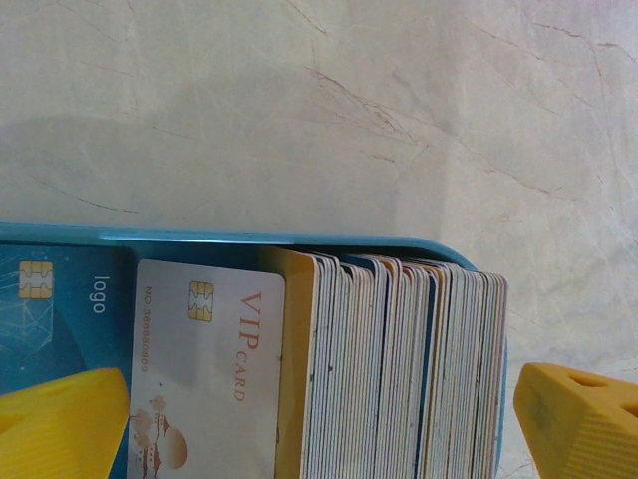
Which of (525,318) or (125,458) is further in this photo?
(525,318)

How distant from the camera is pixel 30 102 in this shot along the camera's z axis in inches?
4.69

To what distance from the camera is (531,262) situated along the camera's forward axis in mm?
176

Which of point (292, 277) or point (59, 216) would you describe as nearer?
point (292, 277)

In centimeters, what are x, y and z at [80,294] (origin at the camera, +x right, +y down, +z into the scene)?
(-7.2, 1.6, 11.9)

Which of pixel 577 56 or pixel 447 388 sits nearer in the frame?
pixel 447 388

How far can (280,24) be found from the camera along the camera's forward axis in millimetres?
140

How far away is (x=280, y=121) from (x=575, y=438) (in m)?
0.121

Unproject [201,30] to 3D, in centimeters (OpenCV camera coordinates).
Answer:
(-3.8, -7.2, 13.3)

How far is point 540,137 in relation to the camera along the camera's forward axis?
174mm

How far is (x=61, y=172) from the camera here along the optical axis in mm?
121

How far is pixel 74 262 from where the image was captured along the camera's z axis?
0.117m

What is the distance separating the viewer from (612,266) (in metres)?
0.191

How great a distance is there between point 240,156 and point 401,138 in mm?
63

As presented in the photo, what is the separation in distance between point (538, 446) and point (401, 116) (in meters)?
0.117

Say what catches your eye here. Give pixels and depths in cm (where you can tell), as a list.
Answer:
- grey-white VIP card (210, 379)
- blue tray (199, 237)
- credit cards (399, 369): 9.2 cm

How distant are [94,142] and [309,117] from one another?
0.237 feet

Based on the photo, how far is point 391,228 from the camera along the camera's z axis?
15.4cm
